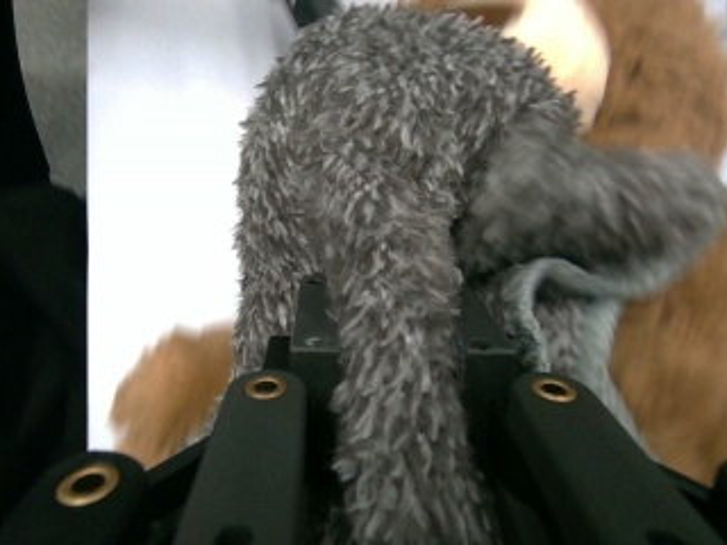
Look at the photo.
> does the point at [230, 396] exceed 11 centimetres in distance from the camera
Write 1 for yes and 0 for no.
0
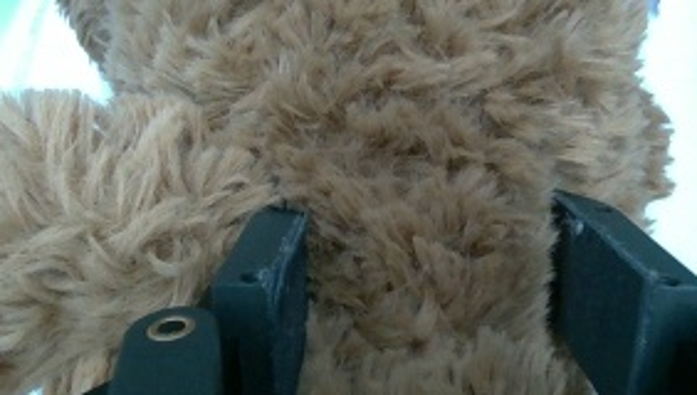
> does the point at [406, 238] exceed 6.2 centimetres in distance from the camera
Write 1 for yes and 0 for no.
1
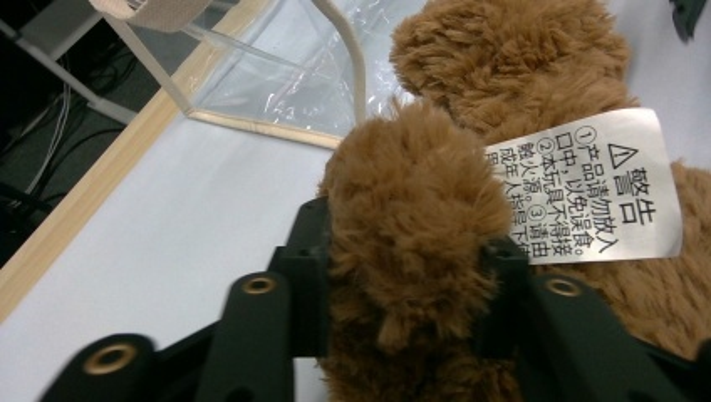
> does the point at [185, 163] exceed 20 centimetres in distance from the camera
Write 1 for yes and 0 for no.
1
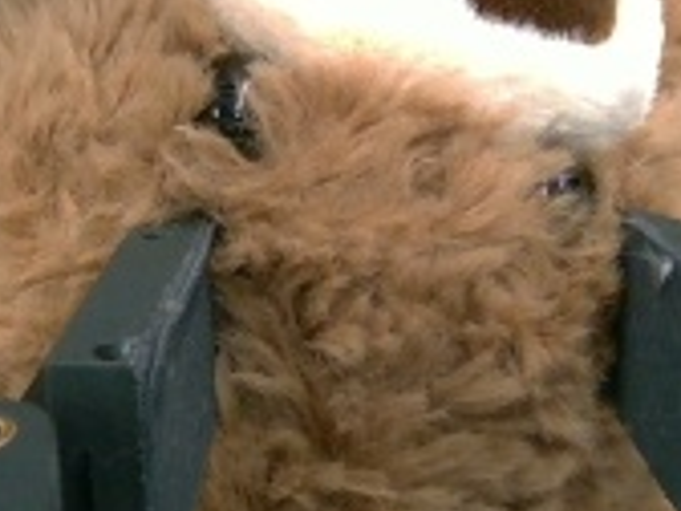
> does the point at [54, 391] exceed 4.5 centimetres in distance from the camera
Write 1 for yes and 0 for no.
1
